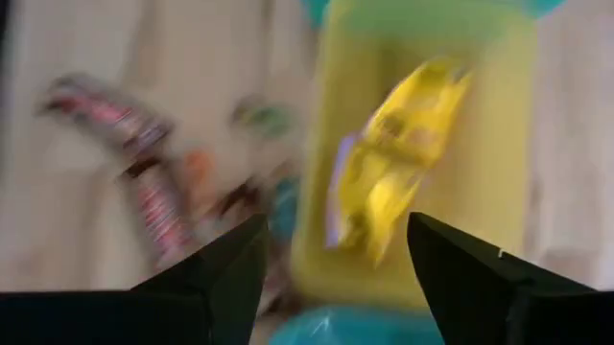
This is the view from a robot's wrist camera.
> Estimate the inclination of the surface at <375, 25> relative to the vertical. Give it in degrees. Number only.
17
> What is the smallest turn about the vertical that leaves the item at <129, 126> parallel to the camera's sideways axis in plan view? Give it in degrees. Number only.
28
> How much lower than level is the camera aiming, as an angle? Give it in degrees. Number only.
84
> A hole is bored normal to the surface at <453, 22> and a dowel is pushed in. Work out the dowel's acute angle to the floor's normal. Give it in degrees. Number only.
83
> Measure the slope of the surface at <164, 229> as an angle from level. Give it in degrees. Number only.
2
